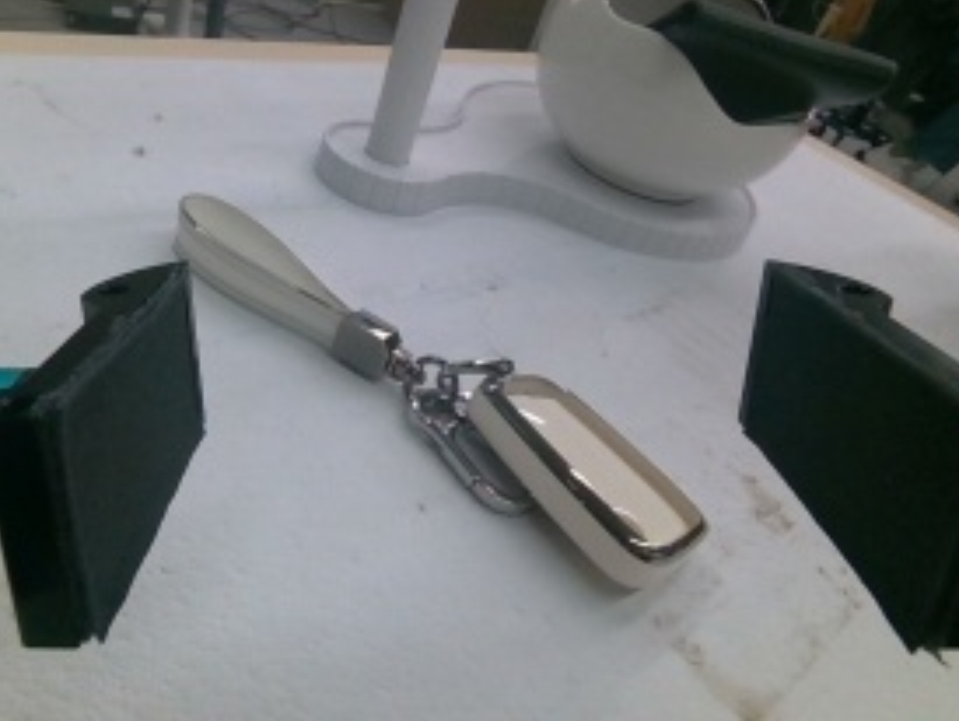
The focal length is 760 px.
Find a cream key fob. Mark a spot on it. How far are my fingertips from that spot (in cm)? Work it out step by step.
Where the fingertips would meet: at (470, 351), depth ~ 11.4 cm
Cream key fob: at (610, 498), depth ~ 19.1 cm
Ahead = object depth - fingertip depth = 19.1 - 11.4 = 7.7 cm
Right of the fingertips ~ 4.2 cm
Down from the fingertips ~ 4.2 cm
Total distance = sqrt(ahead**2 + right**2 + down**2) = sqrt(7.7**2 + 4.2**2 + 4.2**2) = 9.7 cm
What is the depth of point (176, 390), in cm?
9.1
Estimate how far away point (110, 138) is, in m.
0.304
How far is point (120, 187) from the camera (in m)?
0.278
